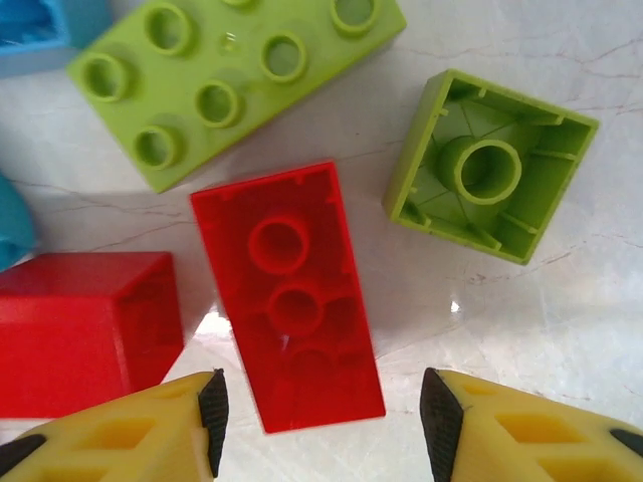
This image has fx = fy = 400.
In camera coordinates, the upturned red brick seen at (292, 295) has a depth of 4 inches.
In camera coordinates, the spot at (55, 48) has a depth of 3 inches.
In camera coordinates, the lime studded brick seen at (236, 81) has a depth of 3 inches.
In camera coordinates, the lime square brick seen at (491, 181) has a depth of 4 inches.
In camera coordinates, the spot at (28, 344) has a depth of 3 inches.
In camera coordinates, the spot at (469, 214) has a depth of 4 inches.
